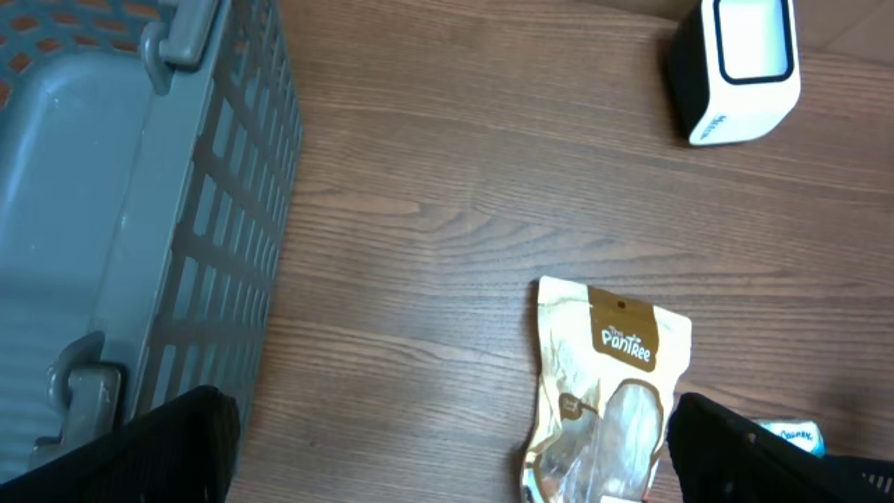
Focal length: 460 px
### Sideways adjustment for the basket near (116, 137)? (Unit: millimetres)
left: 288 millimetres

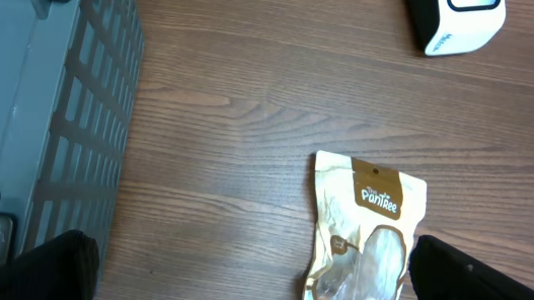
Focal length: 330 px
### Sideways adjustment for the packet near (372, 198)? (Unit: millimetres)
right: 137 millimetres

